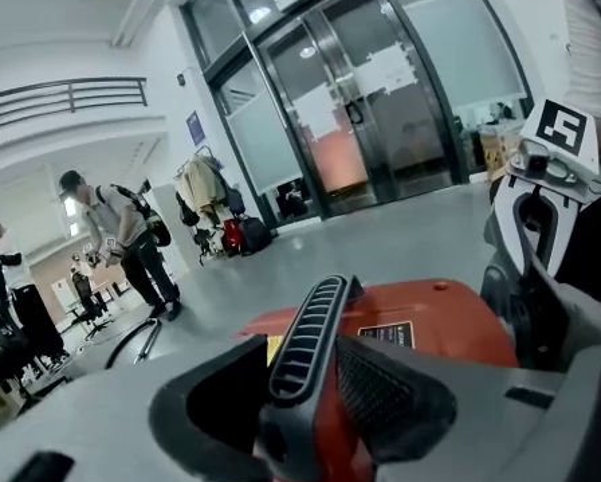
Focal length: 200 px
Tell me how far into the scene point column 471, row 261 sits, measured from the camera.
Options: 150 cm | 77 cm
77 cm
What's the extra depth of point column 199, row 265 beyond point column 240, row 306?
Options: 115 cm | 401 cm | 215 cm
215 cm
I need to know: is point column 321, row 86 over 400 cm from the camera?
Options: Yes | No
No
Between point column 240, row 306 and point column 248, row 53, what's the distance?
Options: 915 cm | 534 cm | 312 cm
312 cm
